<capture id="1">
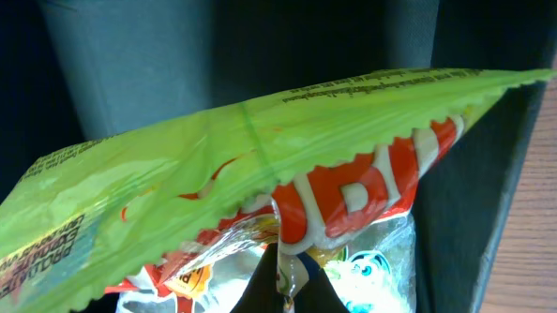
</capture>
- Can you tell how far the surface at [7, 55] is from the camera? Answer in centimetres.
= 13.5
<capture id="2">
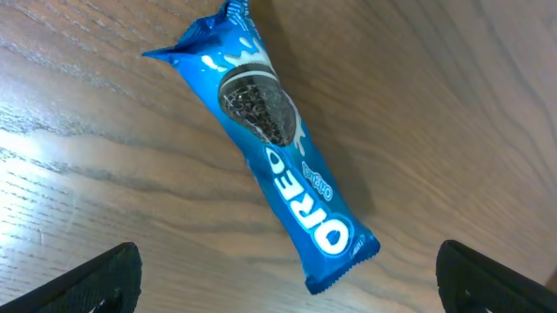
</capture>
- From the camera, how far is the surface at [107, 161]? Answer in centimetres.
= 17.1
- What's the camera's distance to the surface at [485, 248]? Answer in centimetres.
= 30.1
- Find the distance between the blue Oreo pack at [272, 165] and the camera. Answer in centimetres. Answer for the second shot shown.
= 16.1
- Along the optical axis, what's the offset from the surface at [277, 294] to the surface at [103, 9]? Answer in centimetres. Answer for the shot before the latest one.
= 8.4
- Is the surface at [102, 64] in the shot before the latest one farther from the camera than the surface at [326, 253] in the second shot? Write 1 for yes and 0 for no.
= 0
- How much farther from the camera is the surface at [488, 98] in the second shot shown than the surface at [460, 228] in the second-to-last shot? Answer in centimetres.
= 13.8
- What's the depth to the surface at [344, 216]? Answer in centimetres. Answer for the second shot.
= 18.8
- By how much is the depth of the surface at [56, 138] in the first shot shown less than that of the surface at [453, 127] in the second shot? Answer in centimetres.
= 8.8
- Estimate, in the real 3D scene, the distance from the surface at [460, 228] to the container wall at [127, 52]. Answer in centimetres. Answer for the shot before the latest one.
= 17.3
